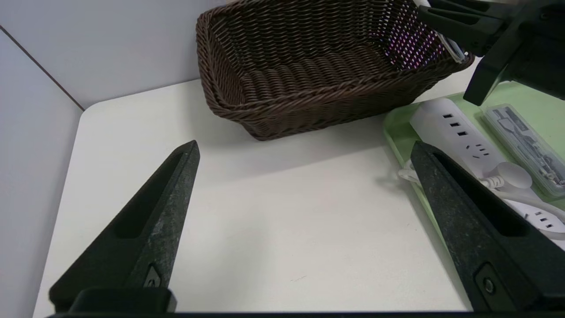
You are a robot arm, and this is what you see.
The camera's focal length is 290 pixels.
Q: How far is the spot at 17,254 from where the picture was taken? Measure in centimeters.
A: roughly 29.7 cm
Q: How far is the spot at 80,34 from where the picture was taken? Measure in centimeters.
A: roughly 37.4 cm
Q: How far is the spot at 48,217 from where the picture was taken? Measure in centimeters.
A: roughly 34.7 cm
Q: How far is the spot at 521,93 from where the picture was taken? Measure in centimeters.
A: roughly 37.7 cm
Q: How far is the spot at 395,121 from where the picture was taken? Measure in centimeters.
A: roughly 36.8 cm
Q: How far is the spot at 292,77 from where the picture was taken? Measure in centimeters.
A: roughly 43.0 cm
